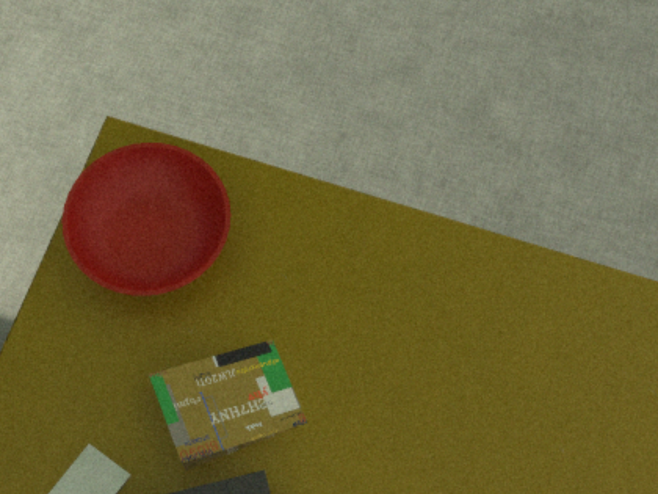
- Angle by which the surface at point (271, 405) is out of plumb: 74°
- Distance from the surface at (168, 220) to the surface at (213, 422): 13 cm
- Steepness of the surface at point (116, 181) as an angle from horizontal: 44°
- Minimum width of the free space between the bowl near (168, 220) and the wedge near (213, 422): 4 cm
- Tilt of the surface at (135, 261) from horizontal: 2°
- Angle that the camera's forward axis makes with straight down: 24°
